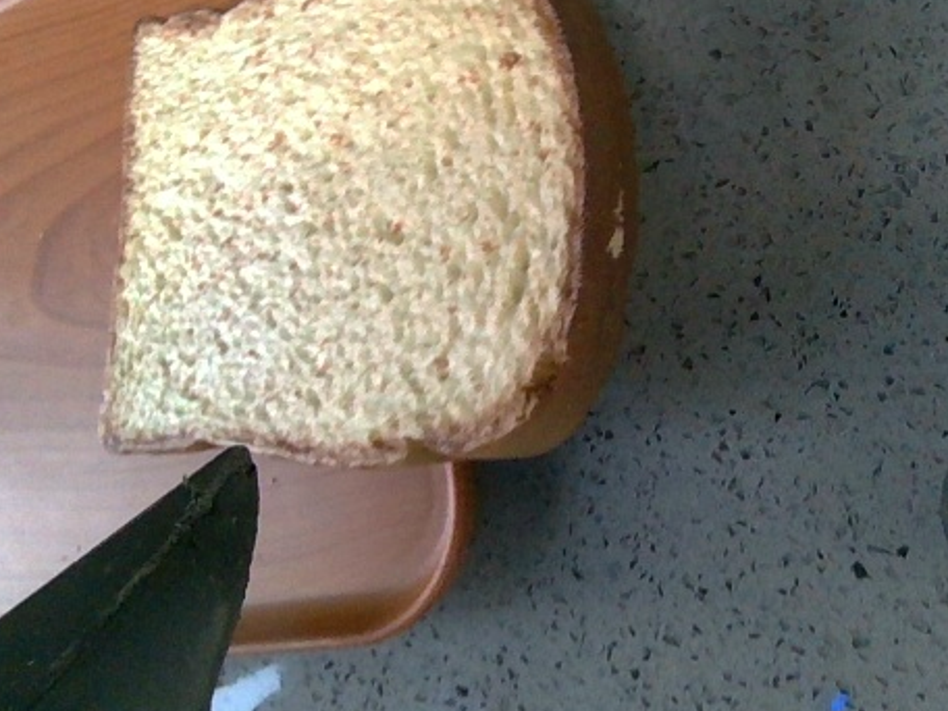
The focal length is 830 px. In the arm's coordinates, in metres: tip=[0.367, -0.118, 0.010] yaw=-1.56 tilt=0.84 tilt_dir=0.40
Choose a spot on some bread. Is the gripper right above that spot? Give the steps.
Bread: pixel (377, 231)
Going straight down, the gripper lands at: (715, 481)
Error right in the image: about -0.059 m
Error up in the image: about 0.048 m
Image right, in the arm's axes = (cos(yaw), sin(yaw)) = (cos(-1.56), sin(-1.56)) = (0.011, -1.000)
Image up, in the arm's axes = (-sin(yaw), cos(yaw)) = (1.000, 0.011)
Move = error right * image right + error up * image up = -0.059 * (0.011, -1.000) + 0.048 * (1.000, 0.011) = (0.047, 0.060) m
New position = tip + move = (0.367, -0.118) + (0.047, 0.060) = (0.414, -0.058) m
Distance to move = sqrt(0.047^2 + 0.060^2) = 0.076 m
Lined up (within 0.02 m)? 0.076 >= 0.02, so no
